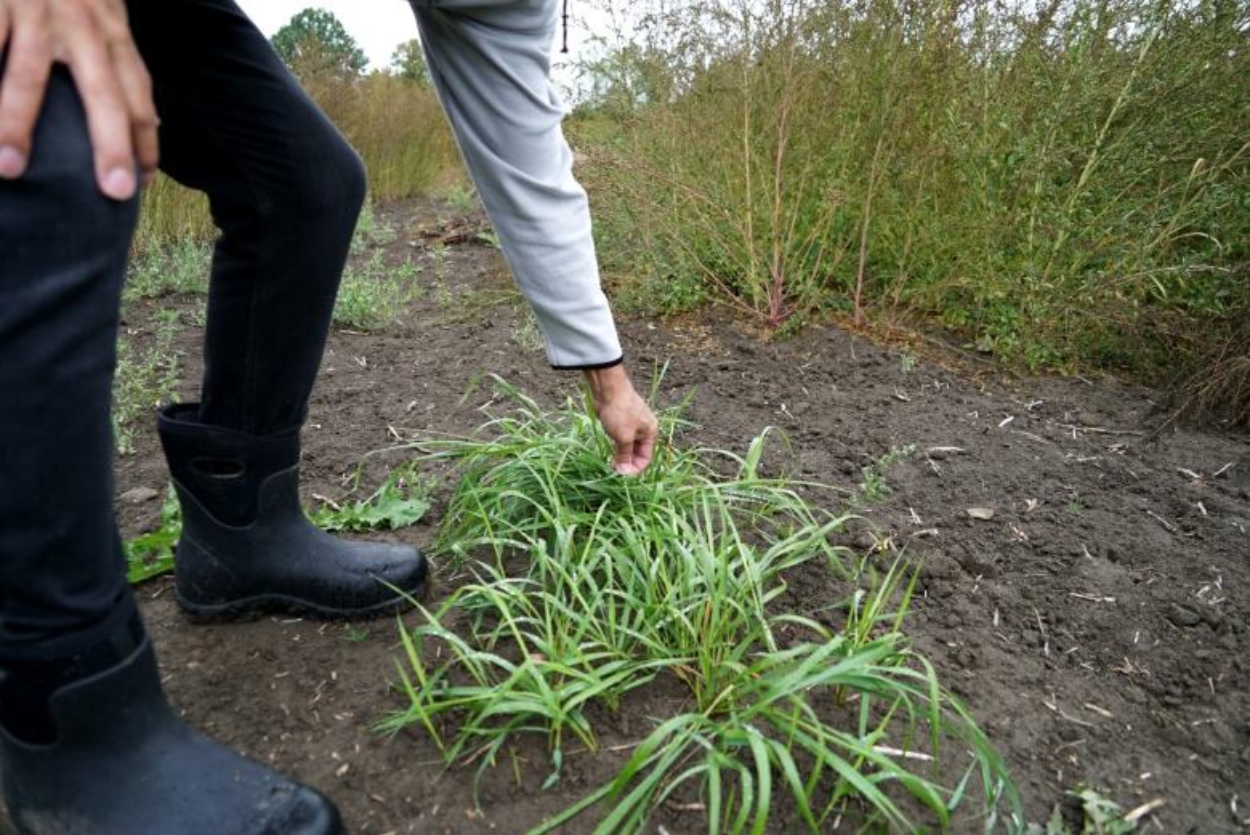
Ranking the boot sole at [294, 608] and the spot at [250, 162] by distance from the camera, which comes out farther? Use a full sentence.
In terms of distance to the camera, between the boot sole at [294, 608] and the spot at [250, 162] the larger belongs to the boot sole at [294, 608].

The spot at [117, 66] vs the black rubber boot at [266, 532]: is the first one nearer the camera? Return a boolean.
true

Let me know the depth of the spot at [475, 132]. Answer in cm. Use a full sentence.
In this image, the depth of the spot at [475, 132] is roughly 124.0 centimetres.

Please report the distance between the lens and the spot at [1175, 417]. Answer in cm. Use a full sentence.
From the lens, the spot at [1175, 417] is about 203.0 centimetres away.

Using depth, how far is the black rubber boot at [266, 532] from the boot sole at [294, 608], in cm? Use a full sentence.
Between the black rubber boot at [266, 532] and the boot sole at [294, 608], the distance is 10.8 centimetres.

